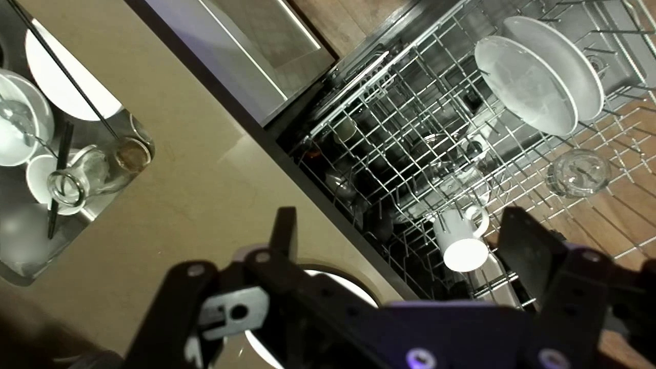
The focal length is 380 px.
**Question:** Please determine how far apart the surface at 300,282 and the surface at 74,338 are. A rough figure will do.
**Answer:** approximately 70 cm

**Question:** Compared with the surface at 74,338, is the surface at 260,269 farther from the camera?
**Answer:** no

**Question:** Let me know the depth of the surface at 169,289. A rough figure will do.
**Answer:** approximately 10 cm

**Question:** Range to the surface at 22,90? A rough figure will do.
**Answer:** approximately 61 cm

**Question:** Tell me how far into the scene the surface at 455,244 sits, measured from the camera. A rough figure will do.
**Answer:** approximately 69 cm

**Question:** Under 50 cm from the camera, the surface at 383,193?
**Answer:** no

